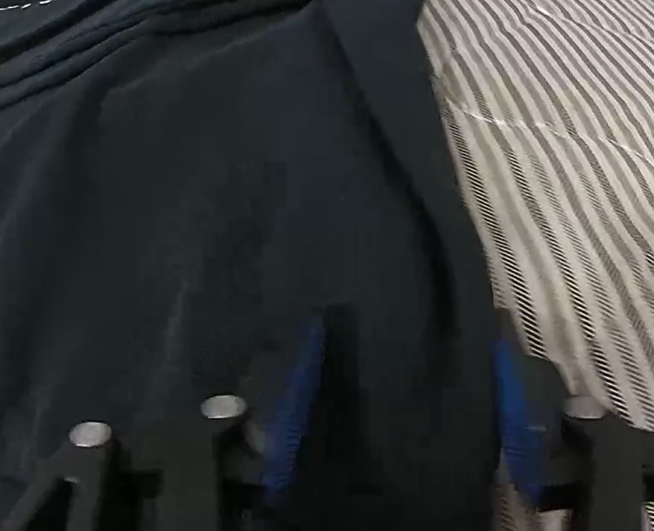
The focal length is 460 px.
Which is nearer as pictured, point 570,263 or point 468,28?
point 570,263

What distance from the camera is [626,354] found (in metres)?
0.117

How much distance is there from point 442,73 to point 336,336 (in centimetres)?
14.2

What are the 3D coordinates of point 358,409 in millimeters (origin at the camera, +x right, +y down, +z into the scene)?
(7, 39, 120)

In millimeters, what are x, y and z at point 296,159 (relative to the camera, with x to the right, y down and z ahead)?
(-11, -38, 164)

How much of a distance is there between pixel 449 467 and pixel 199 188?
0.416ft

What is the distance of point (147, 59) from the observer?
0.230 m

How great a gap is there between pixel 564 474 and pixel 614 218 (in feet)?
0.368

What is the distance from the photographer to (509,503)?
0.350 feet

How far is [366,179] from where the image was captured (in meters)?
0.153

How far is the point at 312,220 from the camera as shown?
0.151 metres

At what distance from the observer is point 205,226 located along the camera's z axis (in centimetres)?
15.9

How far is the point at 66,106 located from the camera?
20.1 cm

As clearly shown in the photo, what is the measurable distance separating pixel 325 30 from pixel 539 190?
0.128 m

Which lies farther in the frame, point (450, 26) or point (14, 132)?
point (450, 26)

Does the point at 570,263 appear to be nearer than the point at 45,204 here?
Yes

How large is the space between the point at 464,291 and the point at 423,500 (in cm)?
6.0

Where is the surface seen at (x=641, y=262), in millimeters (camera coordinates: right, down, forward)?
(106, 2, 130)

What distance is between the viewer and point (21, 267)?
0.531 ft

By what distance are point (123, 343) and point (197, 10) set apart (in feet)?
0.678

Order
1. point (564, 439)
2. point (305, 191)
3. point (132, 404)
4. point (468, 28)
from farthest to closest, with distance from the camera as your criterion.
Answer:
point (468, 28) → point (305, 191) → point (132, 404) → point (564, 439)

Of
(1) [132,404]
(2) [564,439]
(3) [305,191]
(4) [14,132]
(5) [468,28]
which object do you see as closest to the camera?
(2) [564,439]

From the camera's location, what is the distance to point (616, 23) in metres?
0.203
